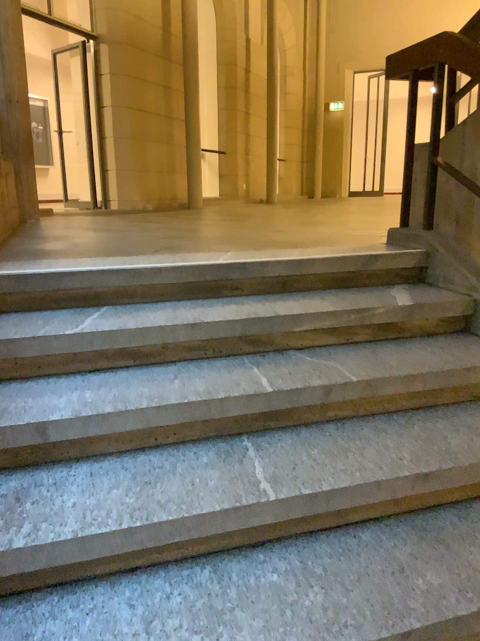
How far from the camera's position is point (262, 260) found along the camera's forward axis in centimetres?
226

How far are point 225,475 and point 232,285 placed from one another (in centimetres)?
97

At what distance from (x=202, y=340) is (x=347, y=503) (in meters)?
0.76

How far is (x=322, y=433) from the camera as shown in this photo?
1.69m

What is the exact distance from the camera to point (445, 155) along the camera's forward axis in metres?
2.59

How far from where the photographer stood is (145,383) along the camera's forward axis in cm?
170

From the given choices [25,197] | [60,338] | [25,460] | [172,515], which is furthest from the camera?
[25,197]

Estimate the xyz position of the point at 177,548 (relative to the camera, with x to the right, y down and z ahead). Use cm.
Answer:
(-16, 60, 135)

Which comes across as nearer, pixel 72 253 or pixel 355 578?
pixel 355 578

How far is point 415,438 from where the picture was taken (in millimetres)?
1650

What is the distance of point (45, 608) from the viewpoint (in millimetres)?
1188

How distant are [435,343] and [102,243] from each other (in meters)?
1.70

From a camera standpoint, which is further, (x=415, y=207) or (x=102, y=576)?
(x=415, y=207)

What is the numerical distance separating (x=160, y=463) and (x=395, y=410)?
2.71 ft

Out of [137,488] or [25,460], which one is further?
[25,460]

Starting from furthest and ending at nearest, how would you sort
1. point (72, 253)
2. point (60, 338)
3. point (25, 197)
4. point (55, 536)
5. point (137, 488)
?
point (25, 197) > point (72, 253) > point (60, 338) > point (137, 488) > point (55, 536)

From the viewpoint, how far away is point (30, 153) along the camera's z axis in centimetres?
433

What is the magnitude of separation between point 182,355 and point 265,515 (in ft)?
2.29

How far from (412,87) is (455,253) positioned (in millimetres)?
819

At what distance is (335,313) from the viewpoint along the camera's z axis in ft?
6.69

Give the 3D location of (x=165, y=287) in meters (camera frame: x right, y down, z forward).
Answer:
(-0.30, -0.10, 2.14)

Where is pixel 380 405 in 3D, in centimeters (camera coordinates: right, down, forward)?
(47, 31, 178)

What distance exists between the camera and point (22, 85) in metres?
4.25
